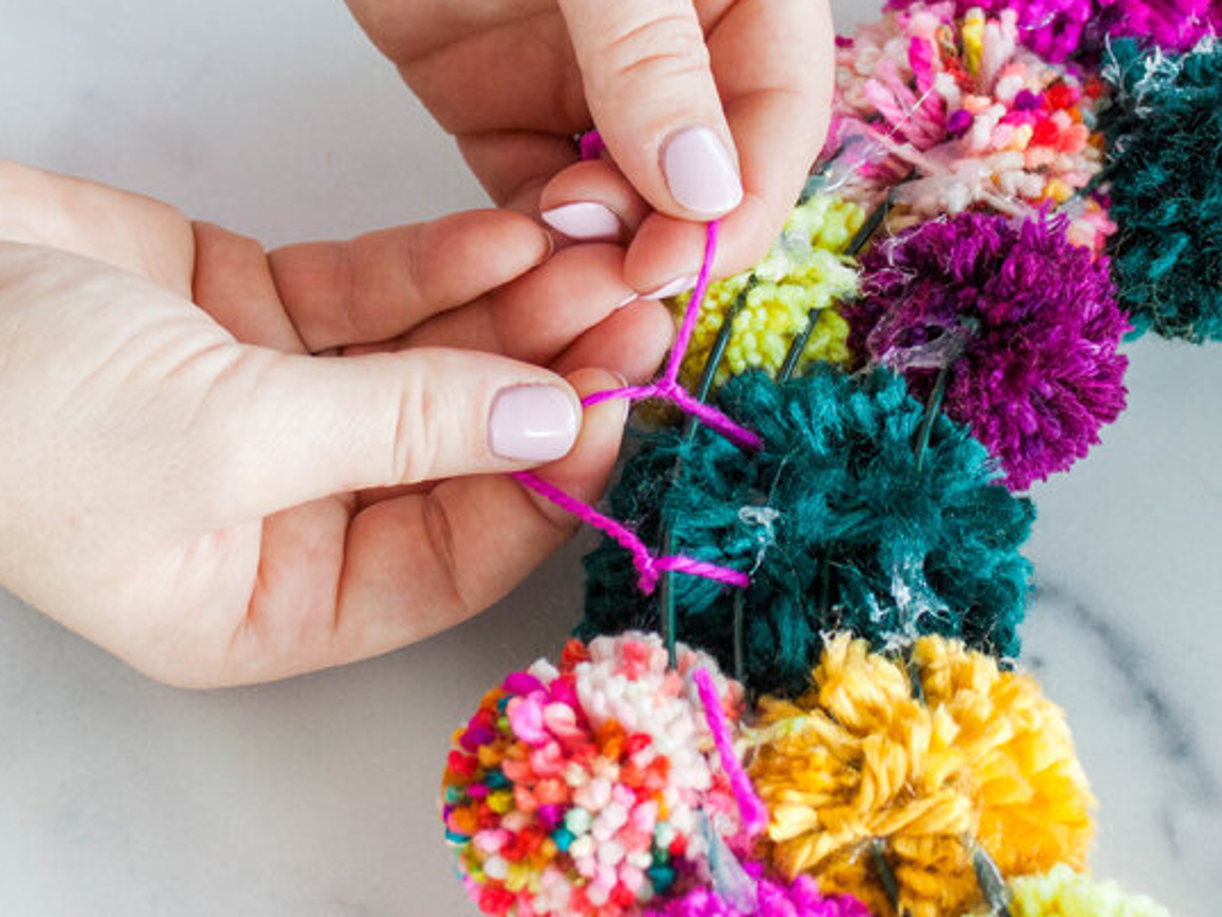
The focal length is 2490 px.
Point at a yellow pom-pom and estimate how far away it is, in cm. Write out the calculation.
Location: (783, 296)
Opposite edges: (692, 385), (863, 212)
Size in pixels = sqrt((863 - 692)^2 + (385 - 212)^2) = 243 px
Real size: about 4.6 cm
Depth = focal length * real size / size in pixels = 2490 * 4.6 / 243 = 47.1 cm
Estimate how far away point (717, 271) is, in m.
0.465
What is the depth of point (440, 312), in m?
0.510
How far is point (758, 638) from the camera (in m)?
0.448
